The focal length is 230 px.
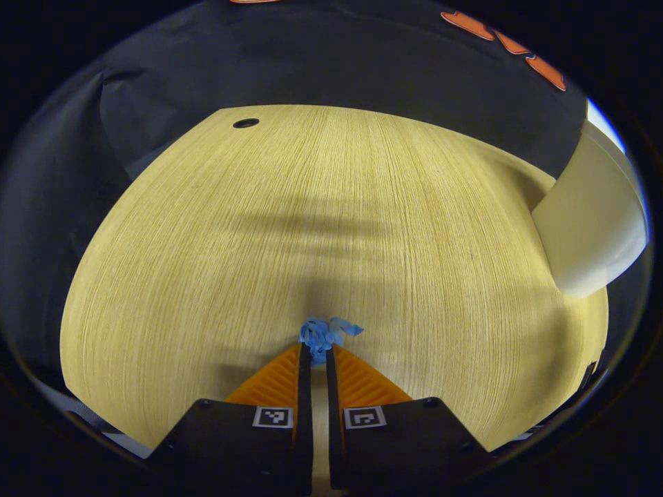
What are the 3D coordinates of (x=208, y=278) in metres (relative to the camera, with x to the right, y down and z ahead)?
(-0.115, 0.032, 0.182)

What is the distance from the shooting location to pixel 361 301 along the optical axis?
0.603 ft

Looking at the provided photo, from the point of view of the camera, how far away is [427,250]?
0.721ft

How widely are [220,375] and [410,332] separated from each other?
0.166 m

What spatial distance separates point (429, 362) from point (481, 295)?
104mm

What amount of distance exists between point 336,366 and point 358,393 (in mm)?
26

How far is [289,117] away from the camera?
1.238 ft

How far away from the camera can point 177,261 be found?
0.188 m

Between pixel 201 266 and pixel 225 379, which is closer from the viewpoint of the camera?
pixel 225 379

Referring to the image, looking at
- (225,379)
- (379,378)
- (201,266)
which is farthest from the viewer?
(201,266)

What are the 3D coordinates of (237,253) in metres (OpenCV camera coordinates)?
(-0.090, 0.005, 0.199)

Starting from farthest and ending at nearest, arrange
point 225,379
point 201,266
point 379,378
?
1. point 201,266
2. point 225,379
3. point 379,378

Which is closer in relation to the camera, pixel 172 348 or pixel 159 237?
pixel 172 348

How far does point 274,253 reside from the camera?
203mm

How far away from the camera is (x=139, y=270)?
17.6 cm

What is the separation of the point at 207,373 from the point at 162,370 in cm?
5.1

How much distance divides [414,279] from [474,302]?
78 mm

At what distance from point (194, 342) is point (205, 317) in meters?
0.028

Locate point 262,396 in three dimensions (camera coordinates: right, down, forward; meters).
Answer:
(-0.027, 0.069, 0.068)

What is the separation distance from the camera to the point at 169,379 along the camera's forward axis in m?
0.122

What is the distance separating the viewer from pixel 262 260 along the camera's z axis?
0.198 m

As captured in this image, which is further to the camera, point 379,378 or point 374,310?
point 374,310

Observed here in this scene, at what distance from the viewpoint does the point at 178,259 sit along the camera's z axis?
18.9 centimetres
